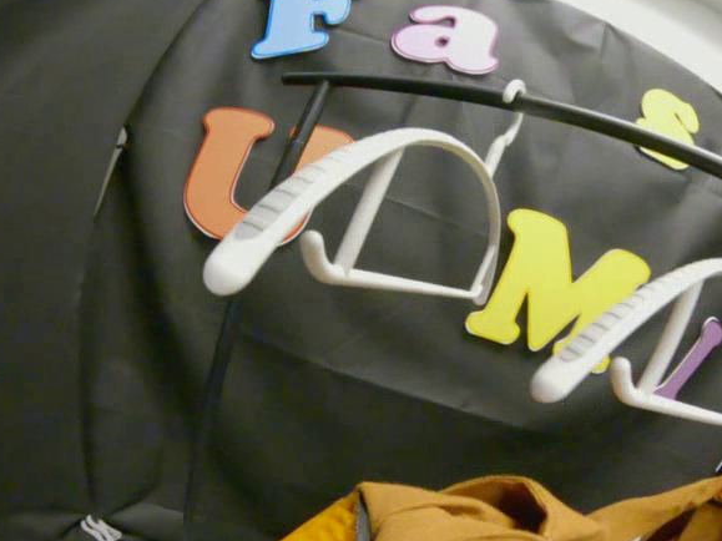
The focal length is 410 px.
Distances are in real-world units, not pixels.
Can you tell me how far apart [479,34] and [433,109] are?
0.251 meters

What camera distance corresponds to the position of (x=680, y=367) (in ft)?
2.093

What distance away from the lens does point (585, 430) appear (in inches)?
25.38

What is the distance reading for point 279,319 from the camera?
68.8 centimetres

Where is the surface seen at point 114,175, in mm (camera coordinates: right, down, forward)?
(-514, -244, 703)

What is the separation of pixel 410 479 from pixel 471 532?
0.721 metres

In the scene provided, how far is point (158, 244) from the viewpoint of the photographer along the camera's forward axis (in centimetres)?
69.3

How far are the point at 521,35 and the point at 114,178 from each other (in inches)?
36.16

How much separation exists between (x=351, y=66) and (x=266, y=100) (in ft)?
0.585

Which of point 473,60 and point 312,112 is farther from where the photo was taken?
point 473,60

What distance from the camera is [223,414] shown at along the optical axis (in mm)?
717

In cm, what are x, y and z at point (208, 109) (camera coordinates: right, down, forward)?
(-30.0, -37.1, 69.4)

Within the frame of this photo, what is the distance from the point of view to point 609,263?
2.134ft

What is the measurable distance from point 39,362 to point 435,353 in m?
0.792

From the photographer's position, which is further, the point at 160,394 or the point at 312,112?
the point at 160,394

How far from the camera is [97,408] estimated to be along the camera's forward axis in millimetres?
720

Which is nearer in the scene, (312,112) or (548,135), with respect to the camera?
(312,112)

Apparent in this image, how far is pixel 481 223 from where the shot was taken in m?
0.684

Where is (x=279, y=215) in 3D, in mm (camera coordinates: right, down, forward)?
(-18, -14, 88)

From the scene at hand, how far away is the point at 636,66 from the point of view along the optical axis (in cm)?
64.6

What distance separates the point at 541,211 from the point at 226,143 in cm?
60.3
